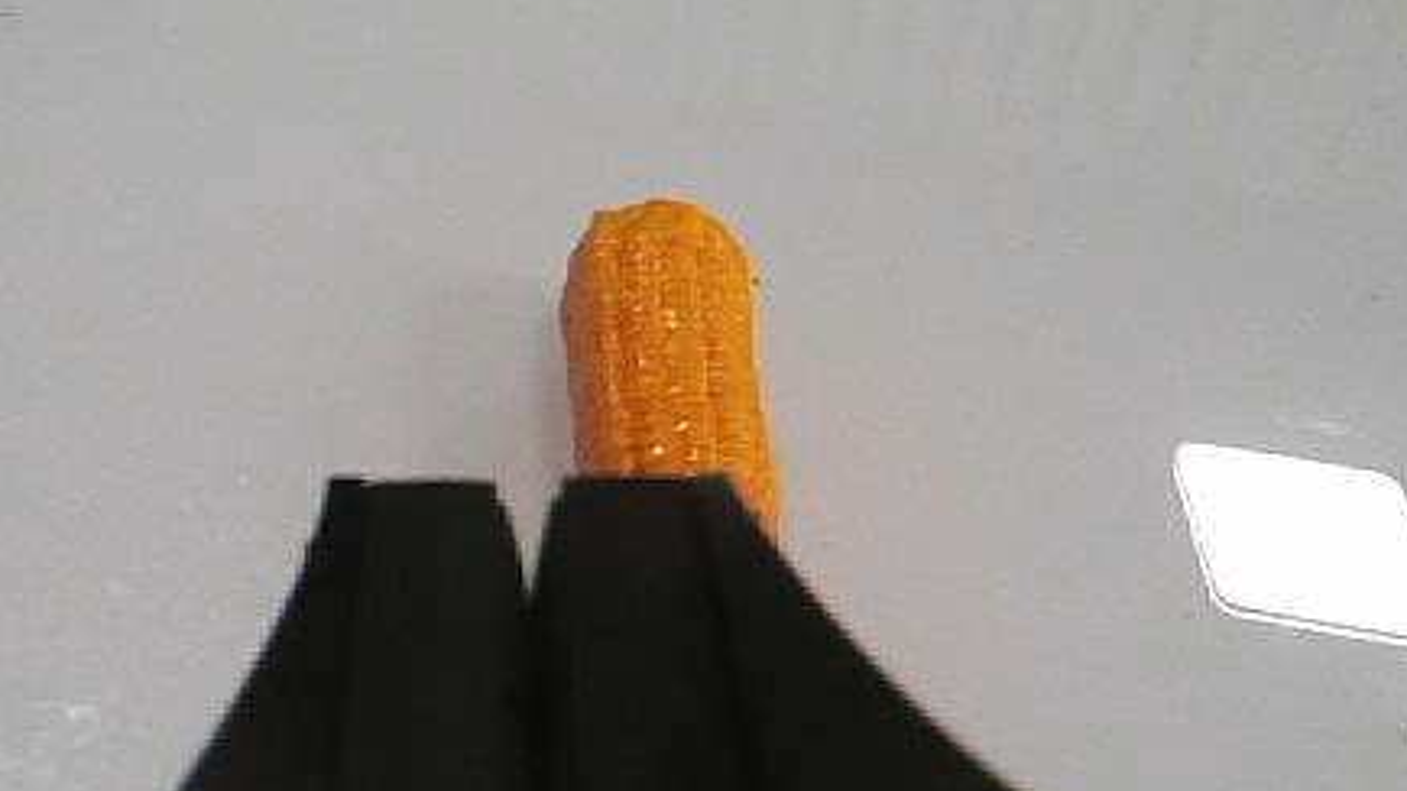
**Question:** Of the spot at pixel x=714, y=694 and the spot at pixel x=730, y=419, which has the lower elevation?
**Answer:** The spot at pixel x=730, y=419

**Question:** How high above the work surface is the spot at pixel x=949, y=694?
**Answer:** Around 0.000 metres

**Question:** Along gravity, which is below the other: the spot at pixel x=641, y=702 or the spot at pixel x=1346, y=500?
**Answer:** The spot at pixel x=1346, y=500

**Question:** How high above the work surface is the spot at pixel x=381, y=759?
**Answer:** Around 0.180 metres

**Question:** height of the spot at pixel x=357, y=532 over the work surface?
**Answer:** Around 0.175 metres

